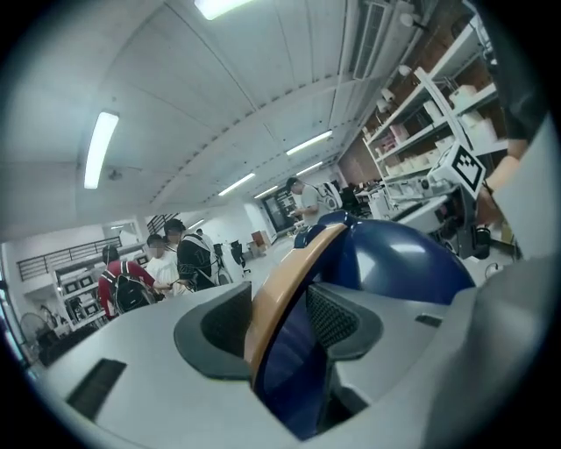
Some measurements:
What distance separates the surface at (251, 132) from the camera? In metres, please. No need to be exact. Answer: 2.23 m.
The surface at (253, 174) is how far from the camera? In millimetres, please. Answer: 3255 mm.
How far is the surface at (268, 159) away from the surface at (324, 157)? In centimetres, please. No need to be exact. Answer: 244 cm.
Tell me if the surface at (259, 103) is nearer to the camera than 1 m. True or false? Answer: False.
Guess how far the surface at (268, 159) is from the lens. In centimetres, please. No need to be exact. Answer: 371 cm.
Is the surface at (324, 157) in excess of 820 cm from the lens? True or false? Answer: False.
